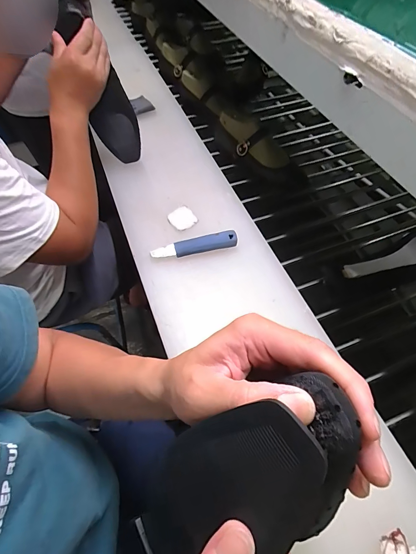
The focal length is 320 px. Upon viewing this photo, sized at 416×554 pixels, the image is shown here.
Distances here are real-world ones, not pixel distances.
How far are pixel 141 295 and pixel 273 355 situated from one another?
114.0 cm

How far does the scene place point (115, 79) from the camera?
0.63 metres

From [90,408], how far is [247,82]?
38.09 inches

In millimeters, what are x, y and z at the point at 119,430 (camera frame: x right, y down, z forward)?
(-141, 244, 508)

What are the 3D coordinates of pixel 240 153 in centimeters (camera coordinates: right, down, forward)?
(7.6, -29.4, 75.9)

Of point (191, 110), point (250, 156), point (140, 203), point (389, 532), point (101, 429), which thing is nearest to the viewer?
point (389, 532)

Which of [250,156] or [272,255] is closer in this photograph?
[272,255]

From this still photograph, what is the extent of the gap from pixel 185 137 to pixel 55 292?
497 mm

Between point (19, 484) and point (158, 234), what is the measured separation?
1.415 ft

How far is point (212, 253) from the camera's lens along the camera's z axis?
58.0 cm

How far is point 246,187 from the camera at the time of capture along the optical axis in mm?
790

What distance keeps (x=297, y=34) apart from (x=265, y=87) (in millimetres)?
674

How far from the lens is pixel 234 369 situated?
0.21 meters

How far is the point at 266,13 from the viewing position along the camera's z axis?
1.460ft

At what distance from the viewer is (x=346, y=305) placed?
607 millimetres

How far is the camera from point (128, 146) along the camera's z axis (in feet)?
2.42

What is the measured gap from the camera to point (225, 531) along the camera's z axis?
6.65 inches

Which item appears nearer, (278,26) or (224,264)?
(278,26)

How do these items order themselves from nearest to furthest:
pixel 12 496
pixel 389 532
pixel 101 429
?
pixel 12 496 < pixel 389 532 < pixel 101 429

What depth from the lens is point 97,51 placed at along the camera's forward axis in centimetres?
51.2

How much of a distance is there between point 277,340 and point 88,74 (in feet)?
1.78

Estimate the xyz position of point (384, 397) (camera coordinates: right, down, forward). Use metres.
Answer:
(0.397, 0.272, 0.719)
